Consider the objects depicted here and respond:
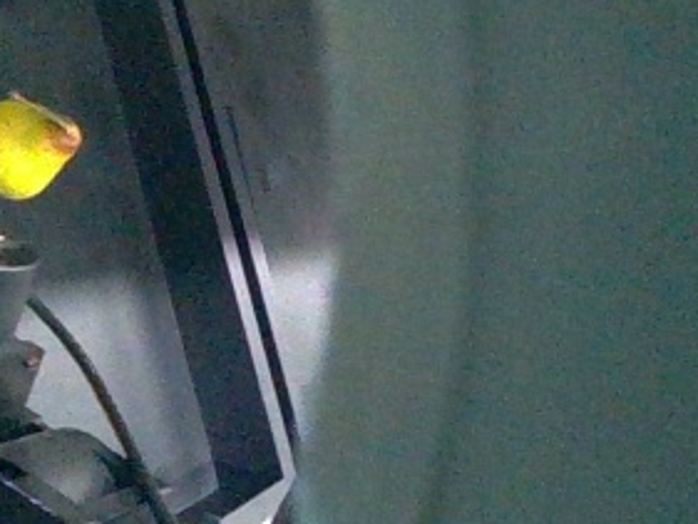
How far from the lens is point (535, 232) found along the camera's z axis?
82 mm

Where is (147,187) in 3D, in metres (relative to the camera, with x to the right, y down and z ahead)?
(-0.190, -0.070, 0.924)

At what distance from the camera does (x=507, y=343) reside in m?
0.085

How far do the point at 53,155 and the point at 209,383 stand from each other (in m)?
0.294

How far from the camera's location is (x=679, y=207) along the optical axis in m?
0.078

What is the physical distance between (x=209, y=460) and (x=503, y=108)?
85.7 cm

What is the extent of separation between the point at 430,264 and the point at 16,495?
0.897ft

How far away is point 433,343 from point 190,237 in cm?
84.5

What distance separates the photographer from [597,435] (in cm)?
8.4

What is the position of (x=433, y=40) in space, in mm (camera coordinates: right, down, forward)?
(7, -18, 83)

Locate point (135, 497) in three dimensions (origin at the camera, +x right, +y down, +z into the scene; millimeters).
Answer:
(-79, 87, 362)

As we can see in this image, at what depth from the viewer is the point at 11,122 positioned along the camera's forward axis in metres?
0.696

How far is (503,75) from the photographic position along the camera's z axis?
0.080 metres

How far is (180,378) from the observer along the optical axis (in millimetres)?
894

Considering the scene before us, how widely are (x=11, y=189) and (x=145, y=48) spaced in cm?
27.0

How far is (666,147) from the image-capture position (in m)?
0.077

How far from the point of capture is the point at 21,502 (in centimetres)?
32.2

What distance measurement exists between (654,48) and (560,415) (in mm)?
31
